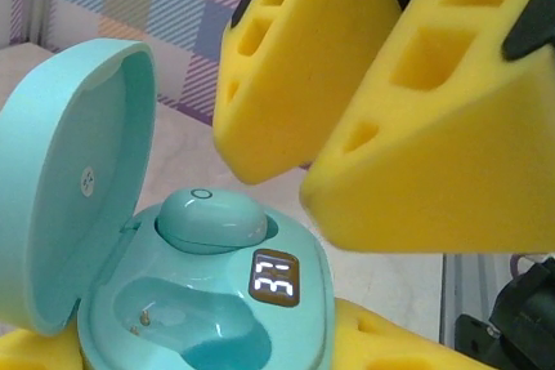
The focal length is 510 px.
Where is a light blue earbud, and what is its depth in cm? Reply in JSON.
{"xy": [204, 222], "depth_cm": 9.1}
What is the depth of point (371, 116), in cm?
7.4
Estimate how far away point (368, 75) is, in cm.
7.8
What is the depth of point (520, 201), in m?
0.07
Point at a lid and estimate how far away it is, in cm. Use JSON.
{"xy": [61, 174], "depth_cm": 7.6}
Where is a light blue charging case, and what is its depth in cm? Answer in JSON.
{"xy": [198, 297], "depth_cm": 8.1}
